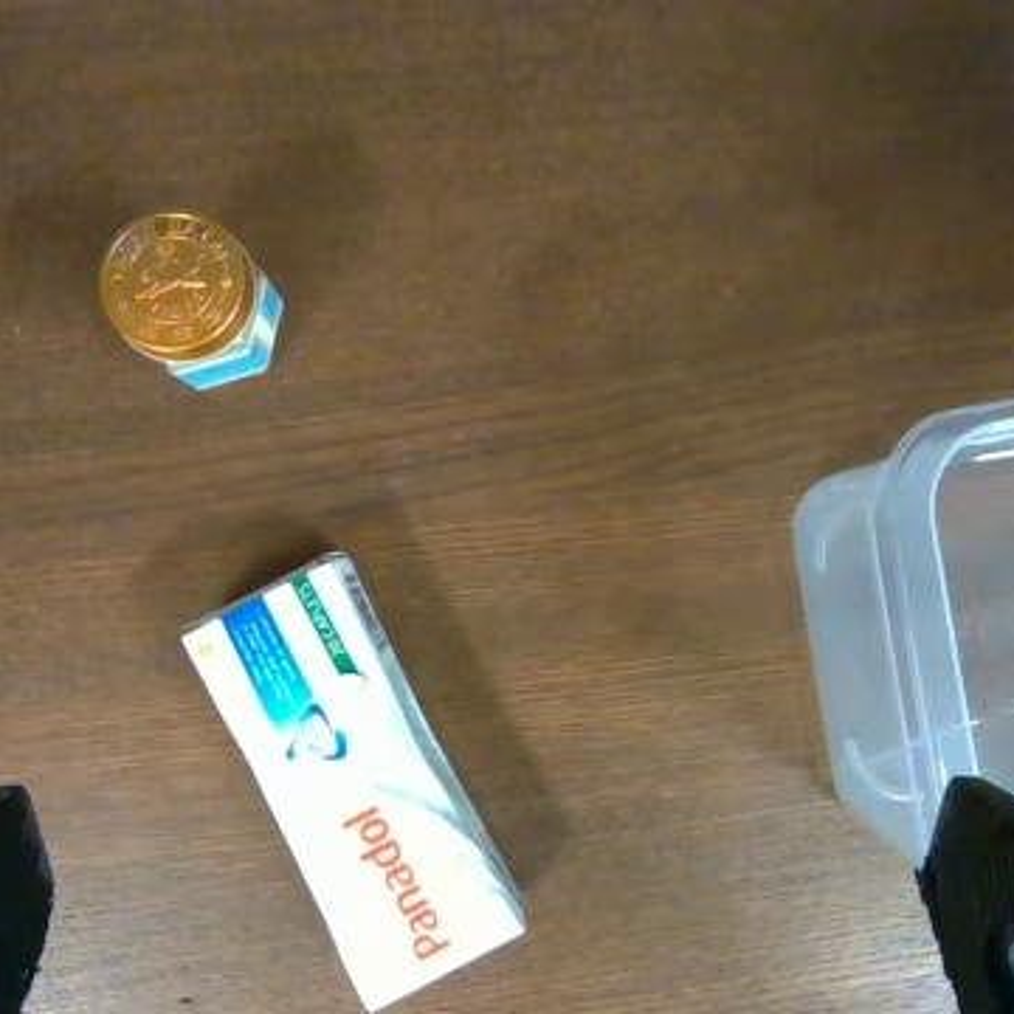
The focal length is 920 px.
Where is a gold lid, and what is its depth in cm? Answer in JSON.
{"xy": [176, 277], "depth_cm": 24.1}
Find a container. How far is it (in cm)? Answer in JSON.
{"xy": [1004, 550], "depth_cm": 29.6}
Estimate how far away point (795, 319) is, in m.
0.298
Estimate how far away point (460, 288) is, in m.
0.295
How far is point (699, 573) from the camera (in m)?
0.293
